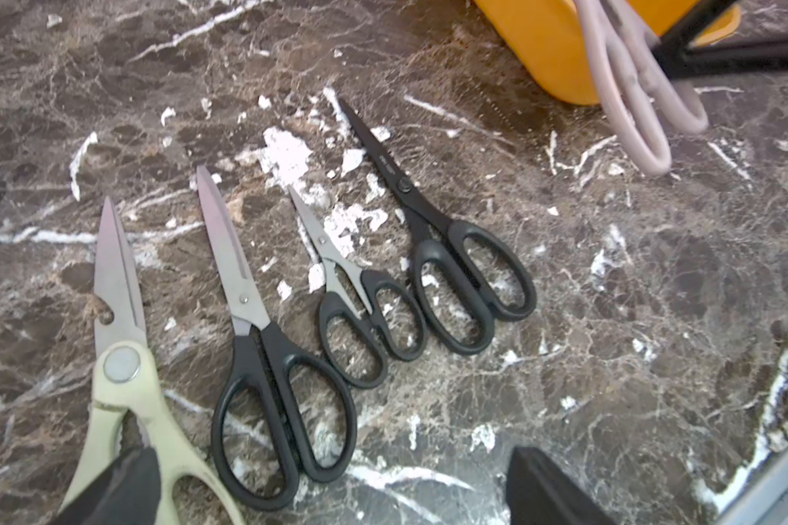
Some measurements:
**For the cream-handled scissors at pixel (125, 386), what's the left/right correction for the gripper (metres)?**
0.092 m to the left

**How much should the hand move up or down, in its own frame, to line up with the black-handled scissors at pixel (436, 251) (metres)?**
0.044 m down

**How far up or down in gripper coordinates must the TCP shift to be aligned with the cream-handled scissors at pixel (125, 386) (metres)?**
0.063 m down

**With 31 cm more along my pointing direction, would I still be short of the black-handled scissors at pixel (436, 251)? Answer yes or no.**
no

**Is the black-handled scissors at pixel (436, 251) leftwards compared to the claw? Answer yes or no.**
no

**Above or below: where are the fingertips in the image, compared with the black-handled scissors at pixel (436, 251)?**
below

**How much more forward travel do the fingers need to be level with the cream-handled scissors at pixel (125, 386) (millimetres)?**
about 81 mm

